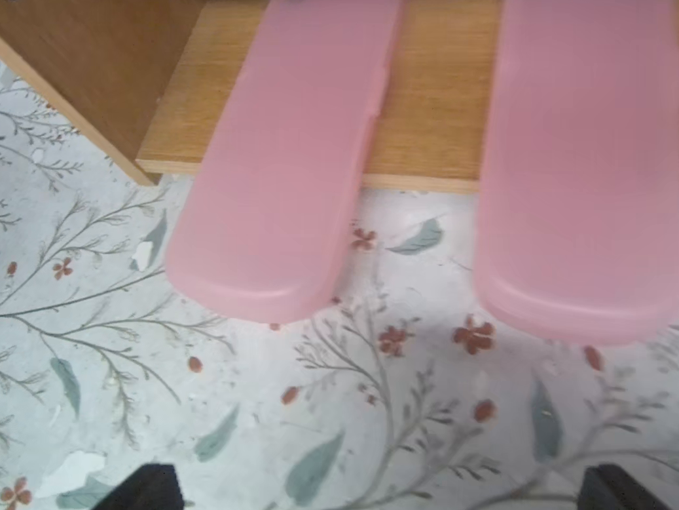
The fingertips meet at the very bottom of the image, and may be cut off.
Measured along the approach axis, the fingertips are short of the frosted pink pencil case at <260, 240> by 10.6 cm.
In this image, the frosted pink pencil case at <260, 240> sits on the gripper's left.
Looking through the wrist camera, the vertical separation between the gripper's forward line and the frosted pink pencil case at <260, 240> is 0.5 cm up.
